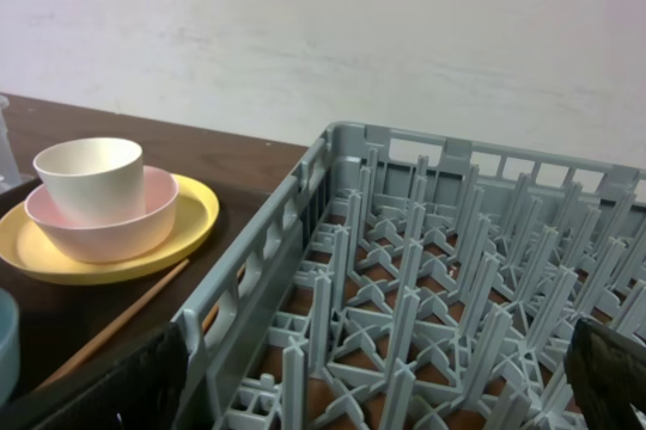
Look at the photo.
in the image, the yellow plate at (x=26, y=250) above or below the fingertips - above
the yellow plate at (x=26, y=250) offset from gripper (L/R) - left 12 inches
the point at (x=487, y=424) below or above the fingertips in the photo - below
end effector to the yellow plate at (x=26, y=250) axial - 9 inches
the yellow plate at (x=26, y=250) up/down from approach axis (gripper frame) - down 4 inches
